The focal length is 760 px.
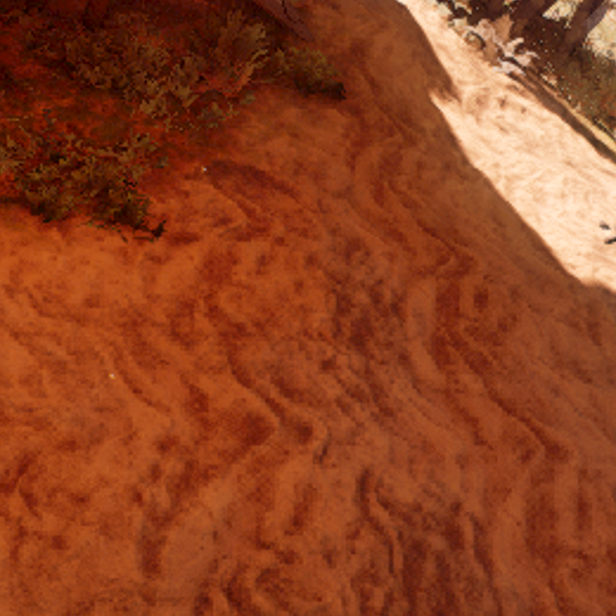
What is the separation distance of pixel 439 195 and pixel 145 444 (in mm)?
3060

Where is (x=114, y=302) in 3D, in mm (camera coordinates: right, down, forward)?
(-878, -53, 3545)

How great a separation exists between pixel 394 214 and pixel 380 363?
1.39m

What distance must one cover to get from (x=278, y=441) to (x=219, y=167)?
1.95m

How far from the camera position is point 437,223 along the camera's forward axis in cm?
509

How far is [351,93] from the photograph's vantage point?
575 centimetres

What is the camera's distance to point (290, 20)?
19.0ft

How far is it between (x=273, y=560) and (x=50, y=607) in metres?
0.77

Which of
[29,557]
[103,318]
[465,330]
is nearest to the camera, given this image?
[29,557]

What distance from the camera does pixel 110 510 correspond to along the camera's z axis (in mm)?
2868

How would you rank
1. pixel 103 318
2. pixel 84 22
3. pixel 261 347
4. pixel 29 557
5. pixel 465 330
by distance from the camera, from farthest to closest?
pixel 84 22, pixel 465 330, pixel 261 347, pixel 103 318, pixel 29 557

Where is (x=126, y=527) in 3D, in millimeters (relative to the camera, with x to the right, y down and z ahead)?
(-634, 746, 2853)

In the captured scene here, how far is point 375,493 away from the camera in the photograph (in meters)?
3.32

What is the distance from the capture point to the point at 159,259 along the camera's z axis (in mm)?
3868

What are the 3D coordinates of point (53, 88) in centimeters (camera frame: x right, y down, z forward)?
(-155, -136, 454)

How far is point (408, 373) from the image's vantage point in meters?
3.93

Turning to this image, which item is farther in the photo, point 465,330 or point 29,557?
point 465,330

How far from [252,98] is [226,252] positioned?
162 cm

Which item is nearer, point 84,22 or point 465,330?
point 465,330

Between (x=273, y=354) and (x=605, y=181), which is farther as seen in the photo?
(x=605, y=181)

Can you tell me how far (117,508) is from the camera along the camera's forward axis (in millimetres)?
2886

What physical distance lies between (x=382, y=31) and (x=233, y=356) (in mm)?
4049

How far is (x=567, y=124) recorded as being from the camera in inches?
288
